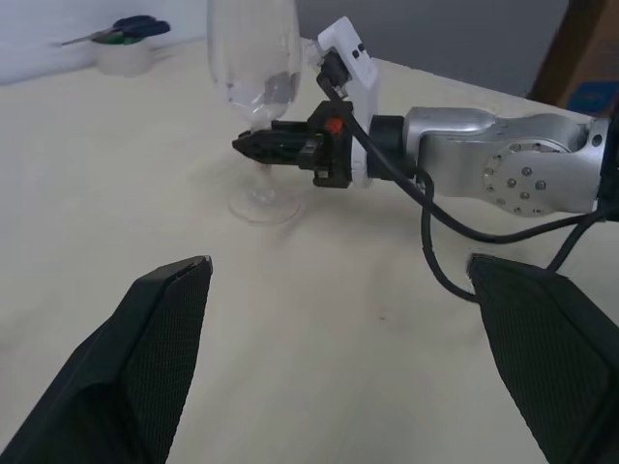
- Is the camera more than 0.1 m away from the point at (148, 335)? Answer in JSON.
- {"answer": false}
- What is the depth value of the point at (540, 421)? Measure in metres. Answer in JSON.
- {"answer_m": 0.074}
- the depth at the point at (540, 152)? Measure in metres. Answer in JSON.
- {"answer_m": 0.234}
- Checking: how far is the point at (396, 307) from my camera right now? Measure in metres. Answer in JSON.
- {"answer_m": 0.288}
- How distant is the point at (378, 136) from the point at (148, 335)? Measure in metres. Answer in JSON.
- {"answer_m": 0.241}
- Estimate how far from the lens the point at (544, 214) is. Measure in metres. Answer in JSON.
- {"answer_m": 0.253}
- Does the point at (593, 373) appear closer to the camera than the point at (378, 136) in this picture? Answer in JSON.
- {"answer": true}
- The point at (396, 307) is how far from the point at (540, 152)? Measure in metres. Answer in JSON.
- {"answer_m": 0.142}
